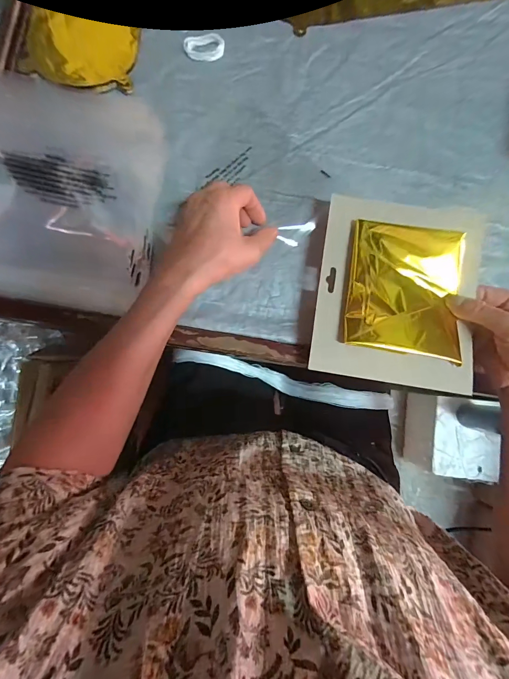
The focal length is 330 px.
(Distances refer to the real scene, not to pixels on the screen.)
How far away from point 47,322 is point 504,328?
0.479 m

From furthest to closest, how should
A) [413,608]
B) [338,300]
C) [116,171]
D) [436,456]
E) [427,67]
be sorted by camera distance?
[436,456] > [427,67] > [116,171] > [338,300] > [413,608]

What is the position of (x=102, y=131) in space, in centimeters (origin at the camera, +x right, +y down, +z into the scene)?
(-17.7, -24.2, 38.3)

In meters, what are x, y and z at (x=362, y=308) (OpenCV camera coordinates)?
(0.108, -0.031, 0.330)

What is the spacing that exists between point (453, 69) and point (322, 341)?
15.85 inches

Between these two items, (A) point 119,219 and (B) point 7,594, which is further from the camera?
(A) point 119,219

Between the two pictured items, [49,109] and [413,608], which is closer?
[413,608]

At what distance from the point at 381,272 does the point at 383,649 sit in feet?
0.969

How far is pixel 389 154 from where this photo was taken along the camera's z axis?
406 mm

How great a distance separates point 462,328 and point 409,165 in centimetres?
21.5

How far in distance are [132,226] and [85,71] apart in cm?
20.0

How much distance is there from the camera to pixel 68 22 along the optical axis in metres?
0.392

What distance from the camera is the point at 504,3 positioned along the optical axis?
43.2cm

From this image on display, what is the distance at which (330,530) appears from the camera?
0.787 ft

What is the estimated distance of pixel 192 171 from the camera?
38.9cm

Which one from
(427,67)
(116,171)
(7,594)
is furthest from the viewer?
(427,67)

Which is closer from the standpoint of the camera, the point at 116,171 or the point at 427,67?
the point at 116,171

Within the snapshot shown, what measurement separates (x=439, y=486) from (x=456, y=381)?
35.49 inches

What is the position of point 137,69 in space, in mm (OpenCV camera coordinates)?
(-141, -324, 395)

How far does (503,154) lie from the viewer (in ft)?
1.346

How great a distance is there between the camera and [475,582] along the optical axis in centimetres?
29.3

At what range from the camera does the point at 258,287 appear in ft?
1.242

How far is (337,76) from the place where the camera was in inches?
16.23
